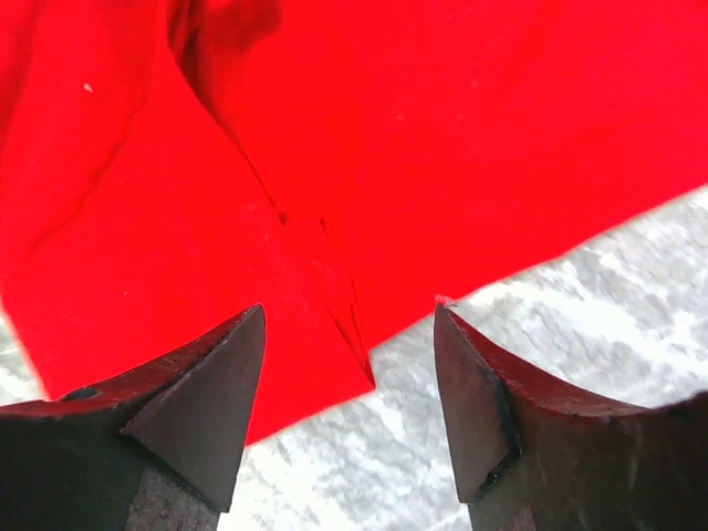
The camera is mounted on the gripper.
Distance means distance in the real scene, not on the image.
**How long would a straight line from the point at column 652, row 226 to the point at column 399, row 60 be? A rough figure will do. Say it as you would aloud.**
one hundred fifty-five millimetres

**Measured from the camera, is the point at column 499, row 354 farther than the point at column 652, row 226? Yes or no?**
no

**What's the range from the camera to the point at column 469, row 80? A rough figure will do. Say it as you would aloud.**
two hundred four millimetres

